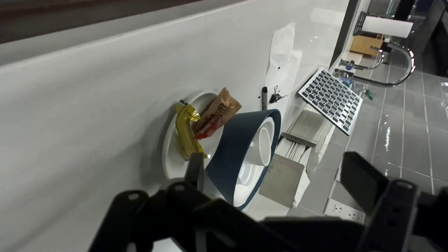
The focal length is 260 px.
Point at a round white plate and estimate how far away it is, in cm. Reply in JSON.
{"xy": [243, 190], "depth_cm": 46.7}
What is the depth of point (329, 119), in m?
0.795
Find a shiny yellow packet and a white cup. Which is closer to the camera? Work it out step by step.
Shiny yellow packet: at (189, 116), depth: about 25.5 cm
White cup: at (257, 158), depth: about 40.5 cm
Depths: 25.5 < 40.5
Closer to the camera: shiny yellow packet
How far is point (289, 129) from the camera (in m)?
0.921
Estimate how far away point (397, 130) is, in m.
1.350
